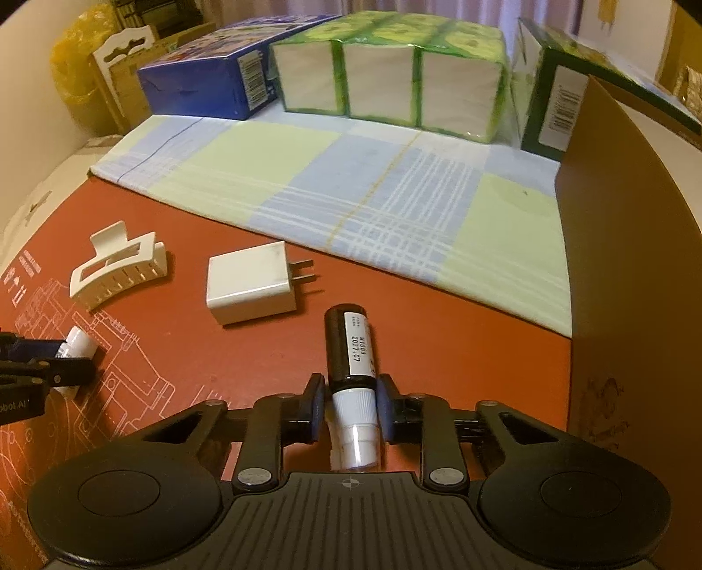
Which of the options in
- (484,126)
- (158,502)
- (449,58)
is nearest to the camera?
(158,502)

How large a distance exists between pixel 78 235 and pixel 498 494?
407 mm

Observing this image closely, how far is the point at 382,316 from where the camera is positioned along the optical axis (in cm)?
19.5

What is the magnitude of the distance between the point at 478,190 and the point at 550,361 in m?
0.153

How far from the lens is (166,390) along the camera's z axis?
0.566ft

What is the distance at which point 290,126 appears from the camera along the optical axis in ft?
1.061

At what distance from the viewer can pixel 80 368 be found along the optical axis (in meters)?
0.155

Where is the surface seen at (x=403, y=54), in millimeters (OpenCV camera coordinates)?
(50, -236, 241)

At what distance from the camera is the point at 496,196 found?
0.802 feet

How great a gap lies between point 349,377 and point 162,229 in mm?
225

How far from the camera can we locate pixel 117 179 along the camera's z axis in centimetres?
30.1

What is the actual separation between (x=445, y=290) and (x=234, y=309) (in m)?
0.129

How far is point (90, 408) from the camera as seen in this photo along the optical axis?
6.43 inches

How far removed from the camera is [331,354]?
0.475ft

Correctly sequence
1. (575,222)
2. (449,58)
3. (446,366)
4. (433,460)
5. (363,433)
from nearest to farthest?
1. (433,460)
2. (363,433)
3. (446,366)
4. (575,222)
5. (449,58)

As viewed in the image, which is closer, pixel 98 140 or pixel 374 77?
pixel 374 77

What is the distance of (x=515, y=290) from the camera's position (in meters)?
0.195

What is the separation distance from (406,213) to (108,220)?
300mm

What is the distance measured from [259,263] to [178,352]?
7.8 centimetres

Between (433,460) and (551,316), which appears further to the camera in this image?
(551,316)

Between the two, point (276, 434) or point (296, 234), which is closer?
point (276, 434)

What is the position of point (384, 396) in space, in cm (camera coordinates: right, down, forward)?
(1.2, 3.3, 11.4)

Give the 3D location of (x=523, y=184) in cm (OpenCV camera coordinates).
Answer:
(15.6, -10.8, 25.4)
